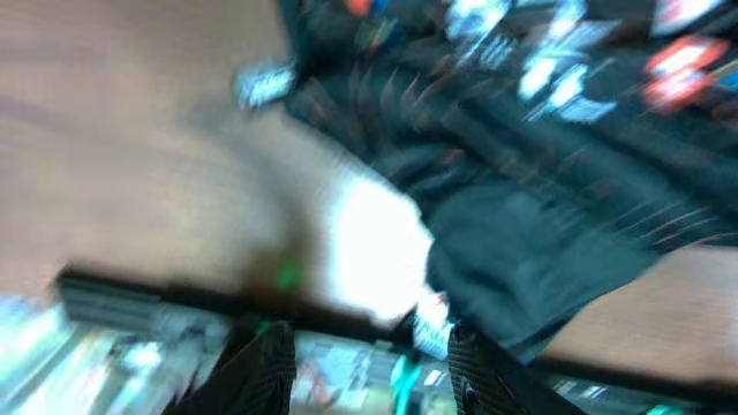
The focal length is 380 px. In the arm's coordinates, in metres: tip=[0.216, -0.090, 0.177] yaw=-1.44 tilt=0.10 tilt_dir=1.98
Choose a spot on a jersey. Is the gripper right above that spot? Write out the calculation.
Jersey: at (542, 197)
Going straight down, the gripper lands at: (397, 131)
Offset right in the image ≈ 0.107 m
Offset up in the image ≈ -0.043 m
Image right, in the arm's axes = (cos(yaw), sin(yaw)) = (cos(-1.44), sin(-1.44)) = (0.130, -0.991)
Image up, in the arm's axes = (-sin(yaw), cos(yaw)) = (0.991, 0.130)
Move = offset right × image right + offset up × image up = 0.107 × (0.130, -0.991) + (-0.043) × (0.991, 0.130) = (-0.029, -0.112) m
New position = tip + move = (0.216, -0.090) + (-0.029, -0.112) = (0.187, -0.202) m
Distance to move = √((-0.029)² + (-0.112)²) = 0.116 m
Lined up (within 0.02 m)? 0.116 ≥ 0.02, so no
